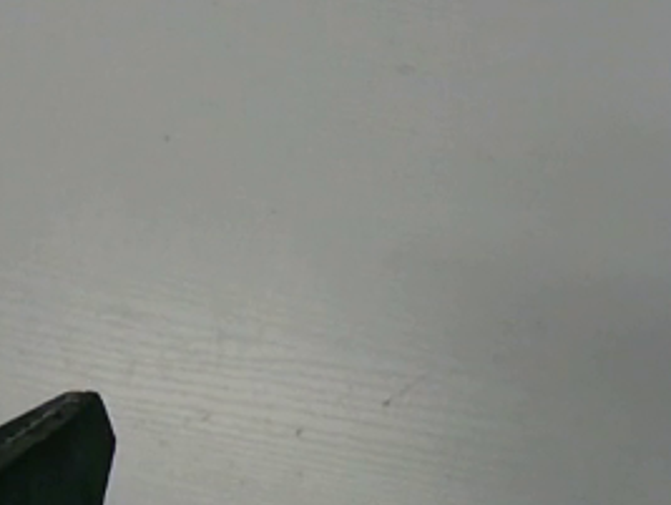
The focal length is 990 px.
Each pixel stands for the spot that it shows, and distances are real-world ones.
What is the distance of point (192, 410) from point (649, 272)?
0.19 metres

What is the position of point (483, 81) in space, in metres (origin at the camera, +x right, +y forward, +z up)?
(0.063, 0.415, 0.072)

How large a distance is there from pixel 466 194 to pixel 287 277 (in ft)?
0.26

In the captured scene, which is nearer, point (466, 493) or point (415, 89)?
point (466, 493)

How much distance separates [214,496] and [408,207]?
0.14 meters

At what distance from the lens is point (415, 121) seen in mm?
413

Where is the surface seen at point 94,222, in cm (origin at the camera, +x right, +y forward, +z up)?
(-9.8, 41.1, 1.2)

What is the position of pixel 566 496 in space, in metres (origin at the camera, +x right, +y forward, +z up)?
(0.087, 0.366, -0.092)

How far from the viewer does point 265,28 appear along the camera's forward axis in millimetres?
429

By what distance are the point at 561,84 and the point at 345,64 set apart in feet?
0.30

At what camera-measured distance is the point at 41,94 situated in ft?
1.41

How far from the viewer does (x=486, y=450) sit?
37.3 centimetres

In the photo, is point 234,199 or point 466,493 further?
point 234,199

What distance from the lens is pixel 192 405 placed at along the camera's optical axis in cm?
38.6

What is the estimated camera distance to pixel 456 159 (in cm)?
40.7

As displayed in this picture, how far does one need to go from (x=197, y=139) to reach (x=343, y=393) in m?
0.12

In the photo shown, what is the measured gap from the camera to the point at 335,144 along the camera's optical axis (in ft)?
1.35

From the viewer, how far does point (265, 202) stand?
407mm

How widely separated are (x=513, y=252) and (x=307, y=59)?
0.12 metres

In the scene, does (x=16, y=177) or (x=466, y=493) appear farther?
(x=16, y=177)

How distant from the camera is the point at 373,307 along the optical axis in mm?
392
